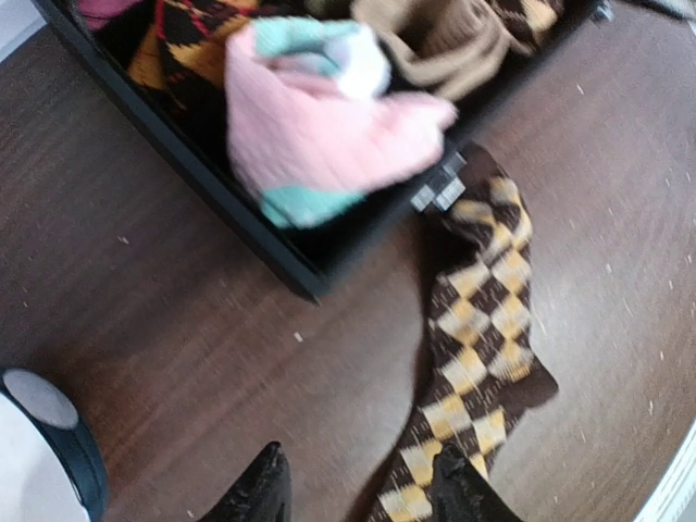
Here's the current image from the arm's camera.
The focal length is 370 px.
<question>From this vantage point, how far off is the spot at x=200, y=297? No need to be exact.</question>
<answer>18 centimetres</answer>
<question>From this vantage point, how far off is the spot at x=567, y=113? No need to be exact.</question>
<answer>25 centimetres</answer>
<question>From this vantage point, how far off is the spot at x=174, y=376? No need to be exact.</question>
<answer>18 centimetres</answer>
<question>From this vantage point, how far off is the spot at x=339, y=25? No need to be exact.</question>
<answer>12 centimetres</answer>
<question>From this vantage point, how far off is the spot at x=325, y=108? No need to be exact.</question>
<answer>10 centimetres</answer>
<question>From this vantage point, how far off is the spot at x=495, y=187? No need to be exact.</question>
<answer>22 centimetres</answer>
